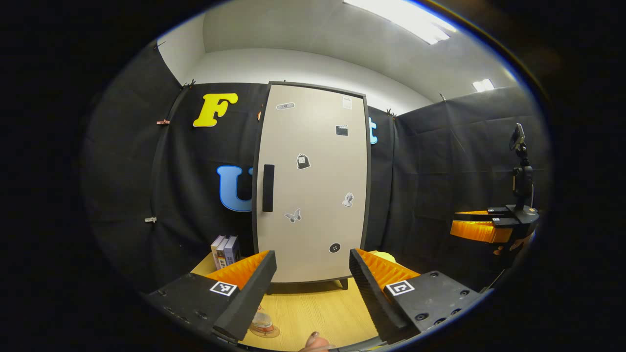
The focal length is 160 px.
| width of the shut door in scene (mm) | 393 |
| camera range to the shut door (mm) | 495 |
